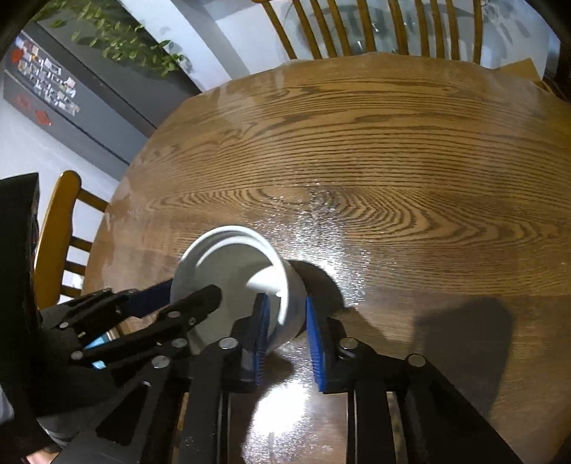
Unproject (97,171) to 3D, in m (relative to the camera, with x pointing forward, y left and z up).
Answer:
(1.242, 1.433, 0.480)

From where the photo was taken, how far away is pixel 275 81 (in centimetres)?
29.2

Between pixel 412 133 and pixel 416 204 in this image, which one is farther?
pixel 412 133

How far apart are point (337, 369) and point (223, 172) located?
236mm

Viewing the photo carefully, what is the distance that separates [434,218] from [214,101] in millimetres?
378

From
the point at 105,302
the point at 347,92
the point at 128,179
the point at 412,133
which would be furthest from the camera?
the point at 128,179

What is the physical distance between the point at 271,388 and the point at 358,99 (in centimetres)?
29.9

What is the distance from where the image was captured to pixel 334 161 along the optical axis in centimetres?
19.9

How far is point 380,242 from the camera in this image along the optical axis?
0.517 ft

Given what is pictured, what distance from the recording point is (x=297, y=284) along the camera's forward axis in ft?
0.43

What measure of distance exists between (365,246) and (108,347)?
6.79 inches

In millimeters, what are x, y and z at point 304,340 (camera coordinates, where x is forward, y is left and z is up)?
(152, -14, -79)

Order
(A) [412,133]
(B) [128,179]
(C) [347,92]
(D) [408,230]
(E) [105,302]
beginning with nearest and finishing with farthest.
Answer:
(E) [105,302] < (D) [408,230] < (A) [412,133] < (C) [347,92] < (B) [128,179]

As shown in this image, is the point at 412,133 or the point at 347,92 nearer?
the point at 412,133

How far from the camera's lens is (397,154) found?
177 millimetres

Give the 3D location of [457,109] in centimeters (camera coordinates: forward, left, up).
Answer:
(16.8, -18.8, 13.8)

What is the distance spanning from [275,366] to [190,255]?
0.342 feet

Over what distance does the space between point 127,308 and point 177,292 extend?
0.126 ft

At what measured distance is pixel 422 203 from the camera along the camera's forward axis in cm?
15.4

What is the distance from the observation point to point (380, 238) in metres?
0.16

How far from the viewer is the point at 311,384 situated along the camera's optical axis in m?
0.14

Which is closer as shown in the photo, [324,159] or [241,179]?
[324,159]

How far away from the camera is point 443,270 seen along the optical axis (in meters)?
0.13
